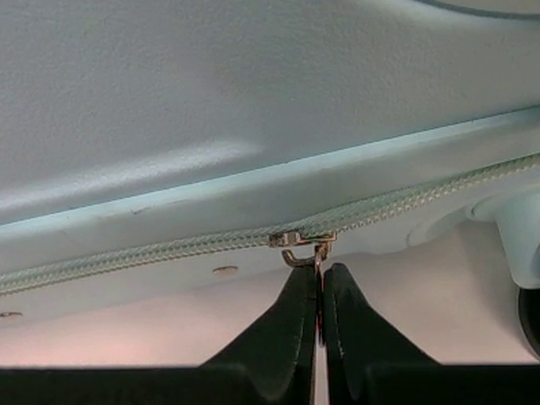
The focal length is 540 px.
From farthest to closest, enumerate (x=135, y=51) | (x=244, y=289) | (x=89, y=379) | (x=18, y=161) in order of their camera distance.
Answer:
1. (x=244, y=289)
2. (x=18, y=161)
3. (x=135, y=51)
4. (x=89, y=379)

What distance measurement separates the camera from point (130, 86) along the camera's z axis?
0.314ft

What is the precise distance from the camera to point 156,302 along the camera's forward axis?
0.854 ft

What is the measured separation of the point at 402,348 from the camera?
86mm

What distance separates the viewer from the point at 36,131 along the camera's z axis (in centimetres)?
10.4

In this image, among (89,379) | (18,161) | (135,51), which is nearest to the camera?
(89,379)

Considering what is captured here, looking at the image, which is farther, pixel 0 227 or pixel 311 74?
pixel 0 227

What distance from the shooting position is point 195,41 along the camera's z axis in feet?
0.288

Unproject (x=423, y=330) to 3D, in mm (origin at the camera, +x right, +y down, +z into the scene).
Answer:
(63, 53, 215)

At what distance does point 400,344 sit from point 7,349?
249 millimetres

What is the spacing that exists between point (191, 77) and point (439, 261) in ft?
0.525

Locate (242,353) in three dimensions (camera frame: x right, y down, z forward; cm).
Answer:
(-0.4, 2.4, 8.6)

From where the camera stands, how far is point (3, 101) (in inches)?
3.81

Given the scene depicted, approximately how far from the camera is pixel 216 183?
0.394 feet

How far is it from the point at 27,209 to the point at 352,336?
0.253ft

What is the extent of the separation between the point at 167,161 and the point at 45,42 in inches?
1.37

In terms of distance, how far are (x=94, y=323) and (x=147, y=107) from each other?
195 mm

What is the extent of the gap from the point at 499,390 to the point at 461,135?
8.9 centimetres

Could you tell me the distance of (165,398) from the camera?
0.111 ft

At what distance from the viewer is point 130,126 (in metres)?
0.104

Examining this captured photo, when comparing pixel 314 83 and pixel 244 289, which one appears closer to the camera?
pixel 314 83

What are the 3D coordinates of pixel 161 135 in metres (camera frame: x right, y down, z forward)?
(-0.021, -0.013, 0.107)
